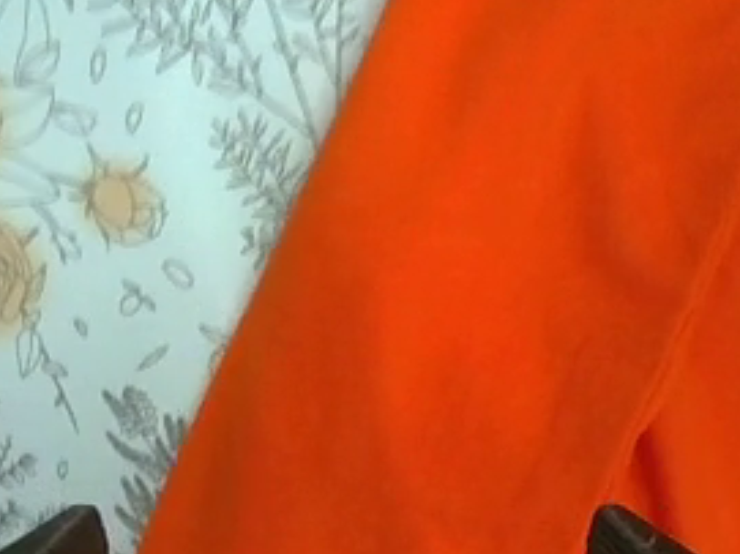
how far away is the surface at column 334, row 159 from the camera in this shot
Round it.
27 cm
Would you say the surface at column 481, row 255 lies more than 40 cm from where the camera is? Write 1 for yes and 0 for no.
0
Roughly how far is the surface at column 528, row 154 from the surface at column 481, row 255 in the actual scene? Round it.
3 cm
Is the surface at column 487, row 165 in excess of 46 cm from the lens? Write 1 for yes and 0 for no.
0
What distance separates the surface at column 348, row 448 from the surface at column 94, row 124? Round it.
10 cm
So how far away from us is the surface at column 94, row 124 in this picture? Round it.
27 cm
